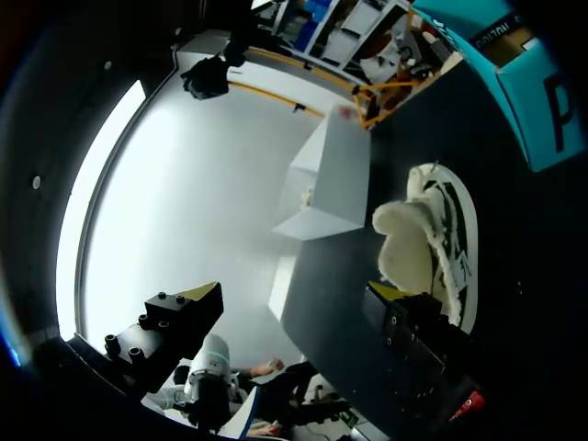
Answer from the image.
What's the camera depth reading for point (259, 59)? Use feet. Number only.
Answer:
5.3
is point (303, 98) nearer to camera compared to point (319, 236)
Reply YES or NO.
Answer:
NO
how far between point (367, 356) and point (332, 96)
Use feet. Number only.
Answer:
7.7
